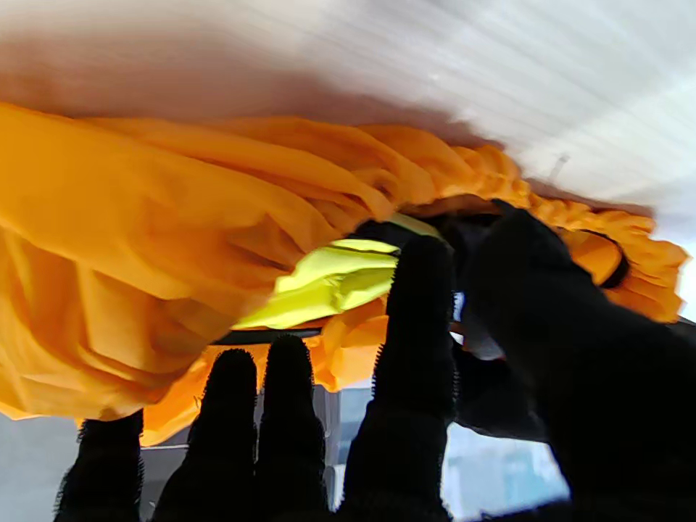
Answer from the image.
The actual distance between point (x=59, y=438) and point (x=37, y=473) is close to 4.6 centimeters.
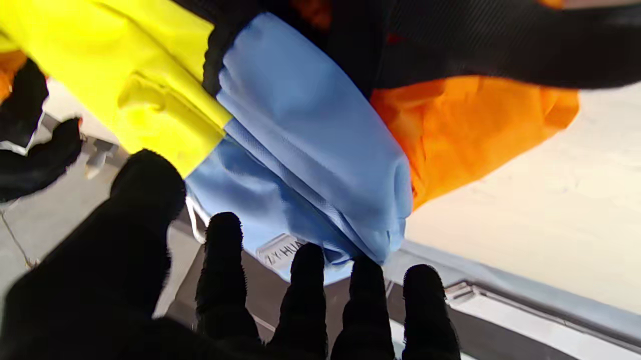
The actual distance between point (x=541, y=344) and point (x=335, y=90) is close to 50.3 centimeters.
